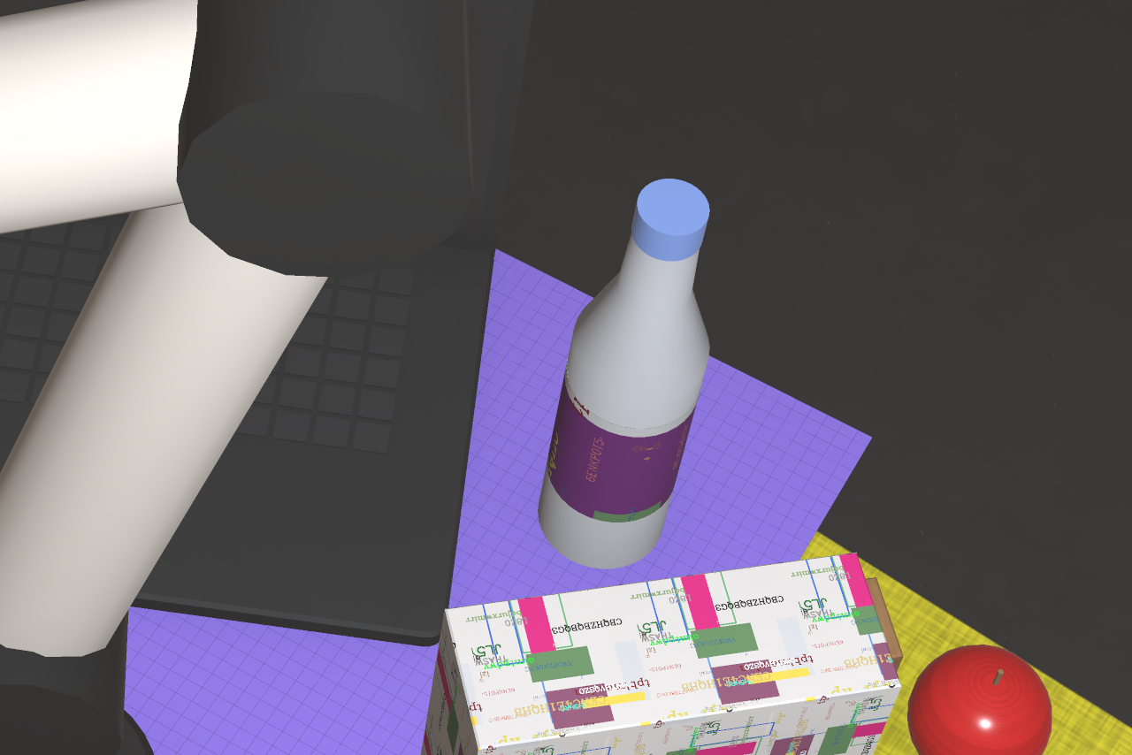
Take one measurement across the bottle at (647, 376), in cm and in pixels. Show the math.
Real size ≈ 5.9 cm
Endpoints: (568, 357), (699, 389)
Size in pixels = √((699 - 568)² + (389 - 357)²) = 135 px
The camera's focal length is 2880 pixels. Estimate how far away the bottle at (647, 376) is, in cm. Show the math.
Depth = focal length × real size / size in pixels = 2880 × 5.9 / 135 = 125.9 cm
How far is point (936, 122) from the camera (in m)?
2.40
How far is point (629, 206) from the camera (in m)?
2.31
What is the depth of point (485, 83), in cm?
135.3
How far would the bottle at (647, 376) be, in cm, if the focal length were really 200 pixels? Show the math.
Depth = focal length × real size / size in pixels = 200 × 5.9 / 135 = 8.7 cm
